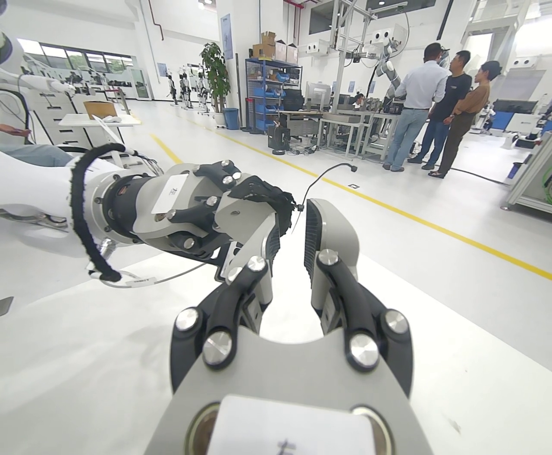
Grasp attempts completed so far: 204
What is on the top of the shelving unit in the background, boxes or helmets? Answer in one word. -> Boxes
From this vantage point, how far off is the potted plant at (212, 56)? Use a full sentence. -> The picture puts the potted plant at (212, 56) at a depth of 4.38 m.
Give the depth of the spot at pixel (515, 217) relative to the camera. Use a full sentence. -> Along the camera's viewing axis, the spot at pixel (515, 217) is 2.19 m out.
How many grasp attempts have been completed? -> 204 grasp attempts
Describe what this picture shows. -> A robot gripper and a second robotic arm are in the foreground of a bright workshop, with three people standing near workbenches in the background.
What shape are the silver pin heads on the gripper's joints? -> Round
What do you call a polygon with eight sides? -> An octagon
